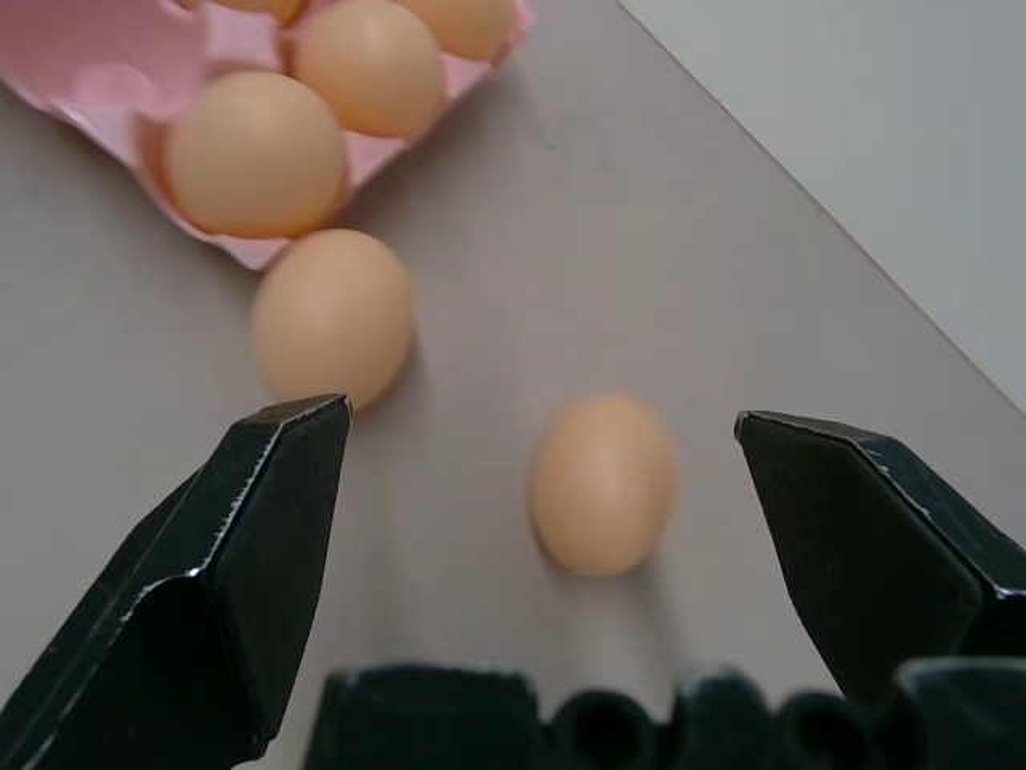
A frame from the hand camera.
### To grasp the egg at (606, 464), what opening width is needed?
Roughly 3.7 cm.

